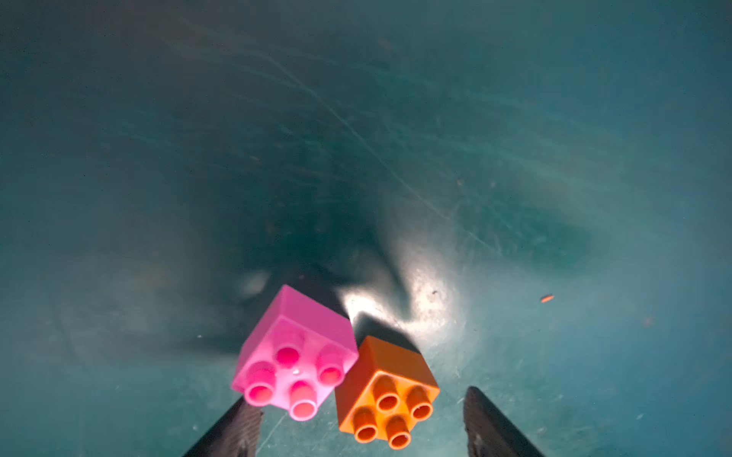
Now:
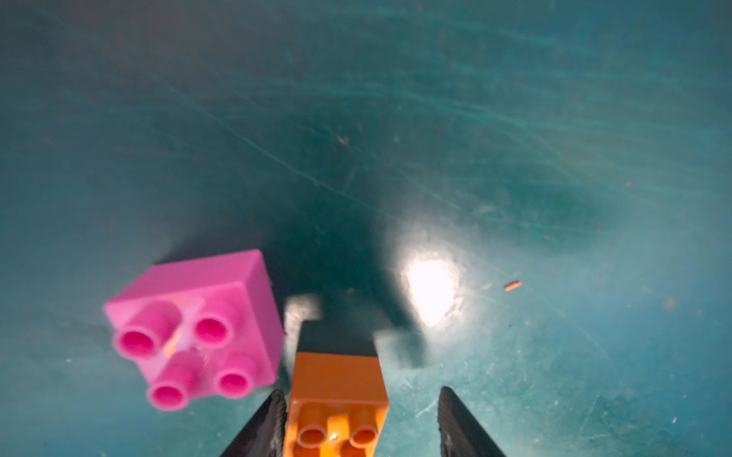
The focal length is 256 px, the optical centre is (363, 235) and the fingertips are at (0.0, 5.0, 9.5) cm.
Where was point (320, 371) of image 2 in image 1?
[389, 355]
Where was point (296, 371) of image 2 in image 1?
[372, 350]
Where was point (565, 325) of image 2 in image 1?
[576, 331]
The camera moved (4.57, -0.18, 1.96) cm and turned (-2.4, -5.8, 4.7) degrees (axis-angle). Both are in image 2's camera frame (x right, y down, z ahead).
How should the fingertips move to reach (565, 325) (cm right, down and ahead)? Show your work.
In image 1: (576, 331)
Lens distortion: small
Corrected for the turn = (576, 331) rotated by (2.4, 5.8, -4.7) degrees = (628, 307)
Parallax in x = 628 - 565 = 63 px
Pixels from centre = 628 - 363 = 265 px
Depth = (focal length · move right - pixels from centre · move ahead) / parallax = (256 · 4.57 - 265 · 1.96) / 63 = (1169.92 - 519.4) / 63 = 650.52 / 63 = 10.3 cm
Right of the camera ≈ 8.2 cm
Down from the camera ≈ 3.4 cm
Offset = (right, down, depth) - fingertips = (8.2, 3.4, 10.3) - (0.0, 5.0, 9.5) = (8.2, -1.6, 0.8) cm
Would the fingertips close on that exact spot? no
